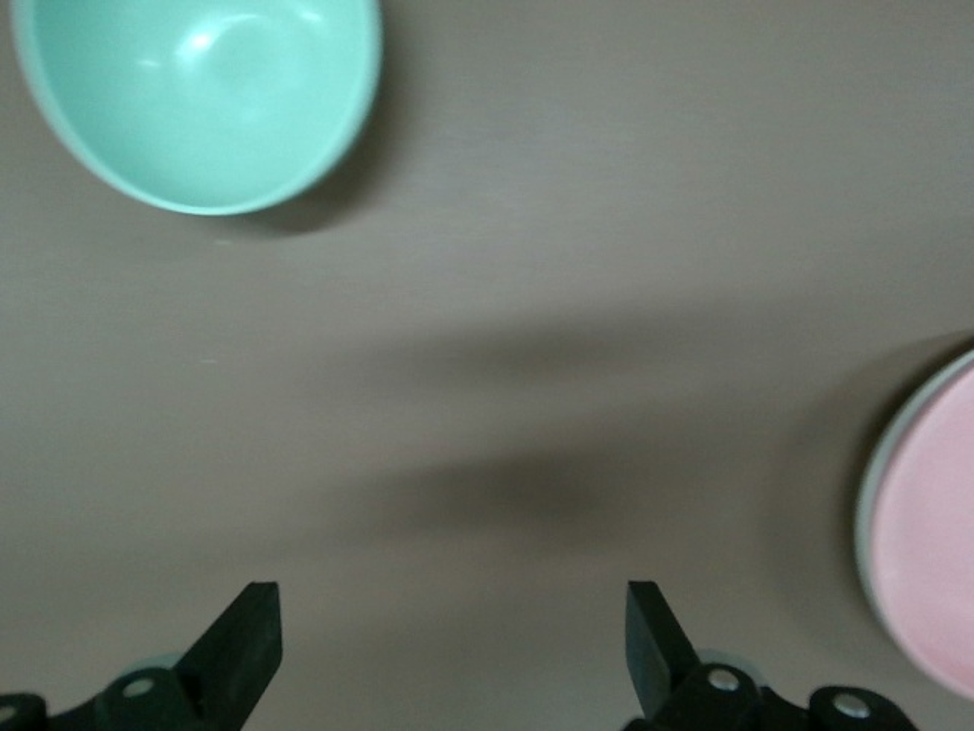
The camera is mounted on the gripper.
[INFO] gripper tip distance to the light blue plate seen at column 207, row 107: 24.2 centimetres
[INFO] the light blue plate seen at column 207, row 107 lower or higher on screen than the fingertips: higher
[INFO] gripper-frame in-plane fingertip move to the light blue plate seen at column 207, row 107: 12.0 centimetres to the left, 17.4 centimetres up
